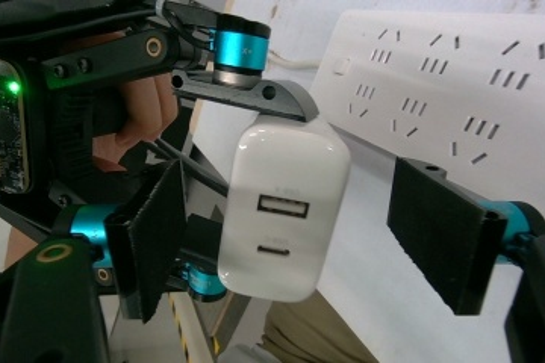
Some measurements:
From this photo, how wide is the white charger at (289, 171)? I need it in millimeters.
23 millimeters
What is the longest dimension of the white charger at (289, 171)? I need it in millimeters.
41 millimeters
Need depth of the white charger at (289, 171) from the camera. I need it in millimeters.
67 millimeters
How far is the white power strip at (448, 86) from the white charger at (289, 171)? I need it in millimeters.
162 millimeters
